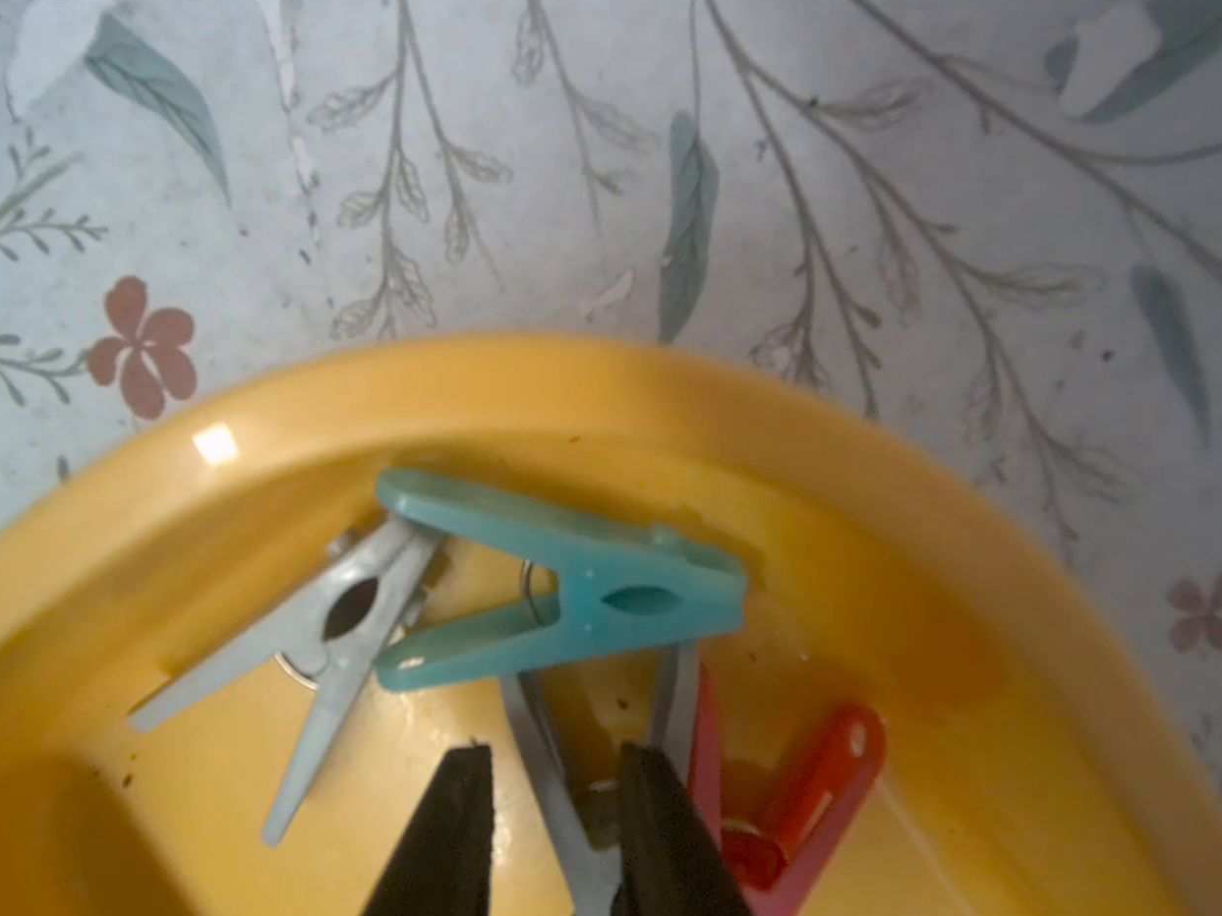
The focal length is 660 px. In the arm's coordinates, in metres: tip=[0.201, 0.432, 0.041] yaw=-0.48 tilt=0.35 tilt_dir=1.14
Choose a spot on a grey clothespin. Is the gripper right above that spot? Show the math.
Grey clothespin: pixel (581, 859)
Where the gripper would land: (557, 765)
Gap right in the picture ≈ 0.003 m
Gap up in the picture ≈ -0.013 m
Picture right, in the arm's axes = (cos(yaw), sin(yaw)) = (cos(-0.48), sin(-0.48)) = (0.887, -0.462)
Picture up, in the arm's axes = (-sin(yaw), cos(yaw)) = (0.462, 0.887)
Move = gap right × picture right + gap up × picture up = 0.003 × (0.887, -0.462) + (-0.013) × (0.462, 0.887) = (-0.003, -0.013) m
New position = tip + move = (0.201, 0.432) + (-0.003, -0.013) = (0.198, 0.419) m
Distance to move = √((-0.003)² + (-0.013)²) = 0.013 m
Lined up (within 0.02 m)? 0.013 < 0.02, so yes
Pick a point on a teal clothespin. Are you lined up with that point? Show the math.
Teal clothespin: pixel (578, 599)
Where the gripper would land: (557, 765)
Gap right in the picture ≈ 0.002 m
Gap up in the picture ≈ 0.026 m
Picture right, in the arm's axes = (cos(yaw), sin(yaw)) = (cos(-0.48), sin(-0.48)) = (0.887, -0.462)
Picture up, in the arm's axes = (-sin(yaw), cos(yaw)) = (0.462, 0.887)
Move = gap right × picture right + gap up × picture up = 0.002 × (0.887, -0.462) + 0.026 × (0.462, 0.887) = (0.014, 0.022) m
New position = tip + move = (0.201, 0.432) + (0.014, 0.022) = (0.215, 0.454) m
Distance to move = √(0.014² + 0.022²) = 0.026 m
Lined up (within 0.02 m)? 0.026 ≥ 0.02, so no
